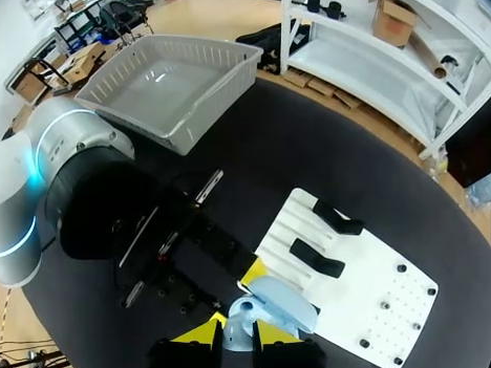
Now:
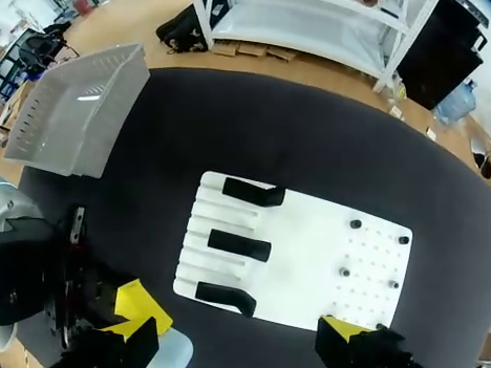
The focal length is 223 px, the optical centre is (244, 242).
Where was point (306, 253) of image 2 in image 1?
[361, 281]
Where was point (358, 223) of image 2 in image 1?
[403, 268]
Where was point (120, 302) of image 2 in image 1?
[252, 270]
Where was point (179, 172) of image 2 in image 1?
[271, 179]
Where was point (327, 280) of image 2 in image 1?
[370, 309]
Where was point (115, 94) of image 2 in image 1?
[230, 85]
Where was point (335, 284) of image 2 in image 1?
[374, 314]
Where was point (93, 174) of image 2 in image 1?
[180, 150]
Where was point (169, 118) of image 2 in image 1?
[269, 129]
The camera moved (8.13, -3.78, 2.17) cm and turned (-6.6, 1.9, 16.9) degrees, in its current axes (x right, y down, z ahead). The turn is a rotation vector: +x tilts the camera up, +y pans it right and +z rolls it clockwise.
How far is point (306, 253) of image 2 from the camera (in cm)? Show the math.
In image 1: (361, 281)
Lens distortion: too large to triangulate
Depth by eye ≈ 25.7 cm
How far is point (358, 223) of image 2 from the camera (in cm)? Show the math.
In image 1: (403, 268)
Lens distortion: too large to triangulate
Depth by eye ≈ 24.6 cm
